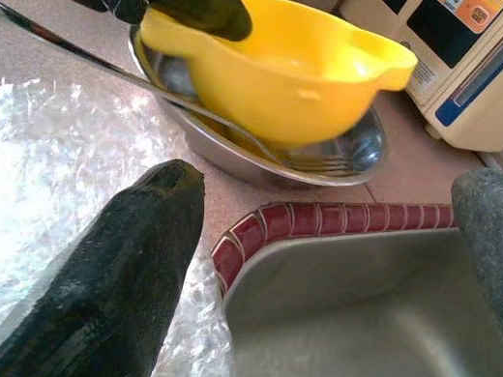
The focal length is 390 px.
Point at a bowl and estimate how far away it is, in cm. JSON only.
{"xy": [316, 66], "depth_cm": 26.0}
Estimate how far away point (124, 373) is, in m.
0.060
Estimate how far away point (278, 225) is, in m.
0.206
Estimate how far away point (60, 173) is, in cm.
11.0
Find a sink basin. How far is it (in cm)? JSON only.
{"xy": [366, 317], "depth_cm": 37.1}
